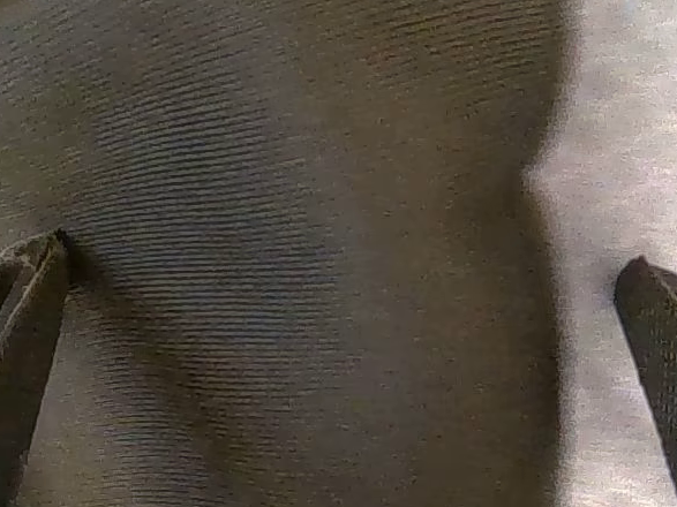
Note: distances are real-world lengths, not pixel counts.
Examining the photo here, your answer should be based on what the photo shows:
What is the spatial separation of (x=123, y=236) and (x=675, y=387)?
8.0 centimetres

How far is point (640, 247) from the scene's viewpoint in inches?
5.14

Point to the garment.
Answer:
[257,108]

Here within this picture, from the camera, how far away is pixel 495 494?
123mm

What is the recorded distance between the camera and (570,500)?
0.135 metres

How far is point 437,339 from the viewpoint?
4.51 inches

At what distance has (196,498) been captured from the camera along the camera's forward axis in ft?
0.375

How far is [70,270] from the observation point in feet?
0.374

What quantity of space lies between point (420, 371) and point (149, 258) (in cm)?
4.5

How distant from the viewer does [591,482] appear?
0.135 m

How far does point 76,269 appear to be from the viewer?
0.114 meters

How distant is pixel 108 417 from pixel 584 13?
3.97 inches

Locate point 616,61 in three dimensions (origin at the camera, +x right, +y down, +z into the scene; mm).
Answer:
(45, -31, 126)

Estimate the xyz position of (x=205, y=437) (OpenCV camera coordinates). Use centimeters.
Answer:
(-2.1, 2.9, 11.4)

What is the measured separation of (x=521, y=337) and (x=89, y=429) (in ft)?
0.234
